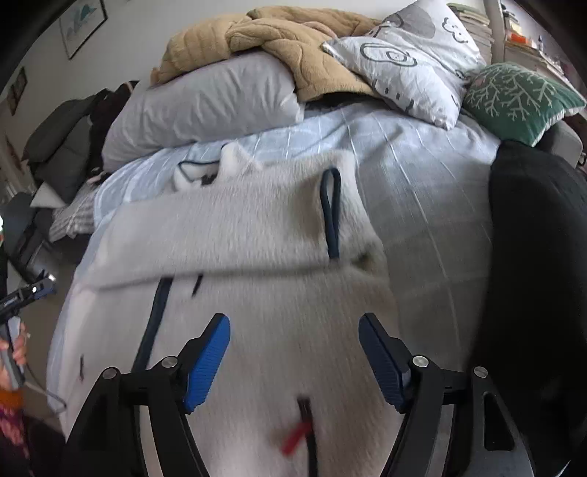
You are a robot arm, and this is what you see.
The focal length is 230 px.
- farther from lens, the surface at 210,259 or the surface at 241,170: the surface at 241,170
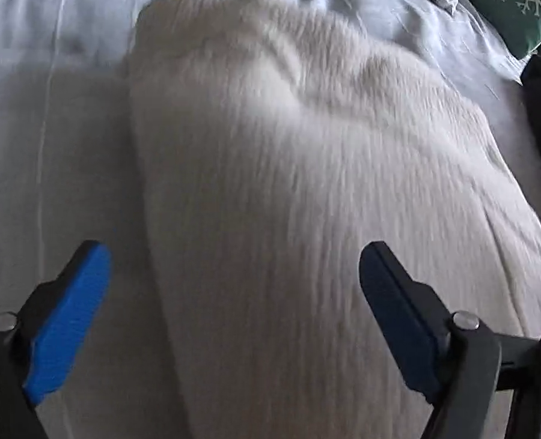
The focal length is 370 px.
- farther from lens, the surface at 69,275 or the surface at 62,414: the surface at 62,414
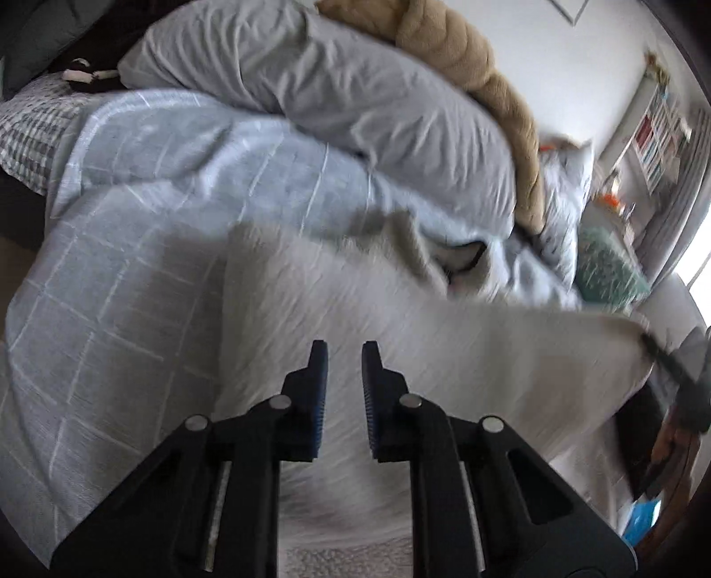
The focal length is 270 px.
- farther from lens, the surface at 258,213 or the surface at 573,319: the surface at 258,213
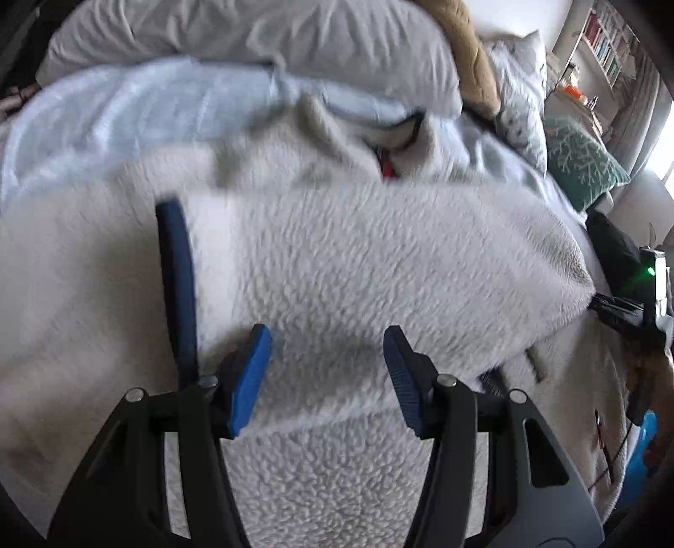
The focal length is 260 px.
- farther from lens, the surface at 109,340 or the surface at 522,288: the surface at 522,288
